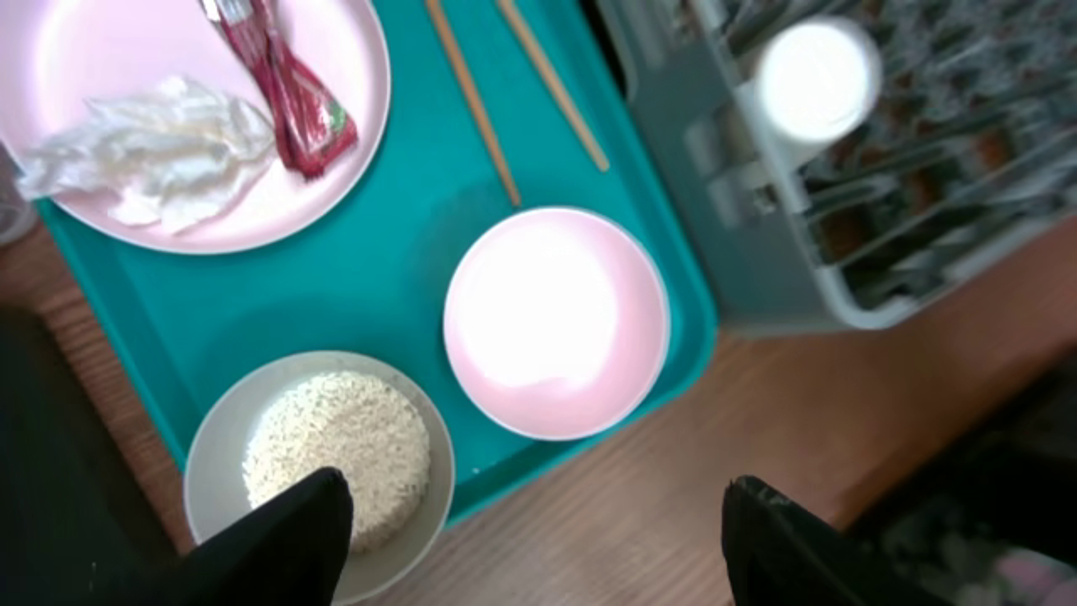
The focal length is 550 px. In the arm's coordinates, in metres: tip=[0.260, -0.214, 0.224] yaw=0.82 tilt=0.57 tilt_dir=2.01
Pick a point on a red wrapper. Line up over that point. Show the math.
Red wrapper: pixel (312, 120)
Where the gripper would land: (447, 388)
Error right in the picture ~ -0.076 m
Error up in the picture ~ 0.141 m
Picture right, in the arm's axes = (cos(yaw), sin(yaw)) = (cos(0.82), sin(0.82)) = (0.682, 0.731)
Picture up, in the arm's axes = (-sin(yaw), cos(yaw)) = (-0.731, 0.682)
Move = error right * picture right + error up * picture up = -0.076 * (0.682, 0.731) + 0.141 * (-0.731, 0.682) = (-0.155, 0.041) m
Goal = tip + move = (0.260, -0.214) + (-0.155, 0.041) = (0.105, -0.173) m
Length of the move = sqrt((-0.155)**2 + 0.041**2) = 0.160 m
Lined up before the move (within 0.02 m)? 0.160 >= 0.02, so no
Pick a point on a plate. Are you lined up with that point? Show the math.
Plate: pixel (84, 49)
Where the gripper would land: (447, 388)
Error right in the picture ~ -0.185 m
Error up in the picture ~ 0.171 m
Picture right, in the arm's axes = (cos(yaw), sin(yaw)) = (cos(0.82), sin(0.82)) = (0.682, 0.731)
Picture up, in the arm's axes = (-sin(yaw), cos(yaw)) = (-0.731, 0.682)
Move = error right * picture right + error up * picture up = -0.185 * (0.682, 0.731) + 0.171 * (-0.731, 0.682) = (-0.251, -0.019) m
Goal = tip + move = (0.260, -0.214) + (-0.251, -0.019) = (0.009, -0.233) m
Length of the move = sqrt((-0.251)**2 + (-0.019)**2) = 0.252 m
Lined up (within 0.02 m)? 0.252 >= 0.02, so no
